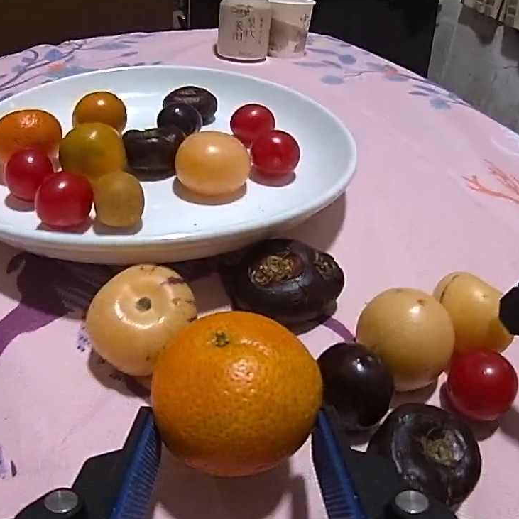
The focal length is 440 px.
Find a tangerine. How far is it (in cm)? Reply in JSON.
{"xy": [235, 383], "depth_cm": 10.1}
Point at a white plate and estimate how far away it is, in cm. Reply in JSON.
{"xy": [321, 137], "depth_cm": 27.4}
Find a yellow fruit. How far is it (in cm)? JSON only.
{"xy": [401, 326], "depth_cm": 15.1}
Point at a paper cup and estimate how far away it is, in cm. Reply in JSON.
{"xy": [290, 21], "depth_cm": 47.3}
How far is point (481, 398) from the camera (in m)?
0.146
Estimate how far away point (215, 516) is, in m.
0.128
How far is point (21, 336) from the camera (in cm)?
16.9
